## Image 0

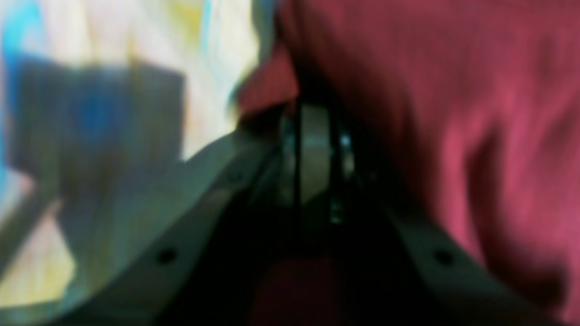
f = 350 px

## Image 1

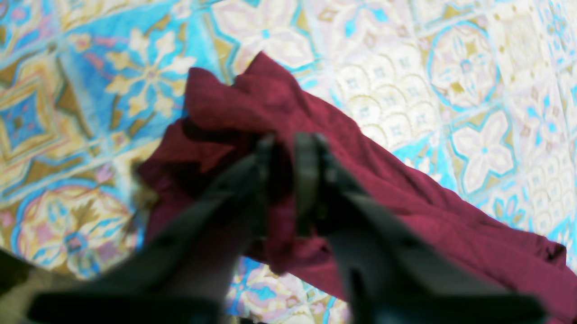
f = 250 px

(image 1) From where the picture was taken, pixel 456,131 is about 24.1 cm away.
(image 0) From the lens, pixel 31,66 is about 9.0 cm away.
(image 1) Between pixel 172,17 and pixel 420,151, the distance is 23.7 cm.
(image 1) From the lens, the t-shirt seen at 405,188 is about 22.1 cm away.
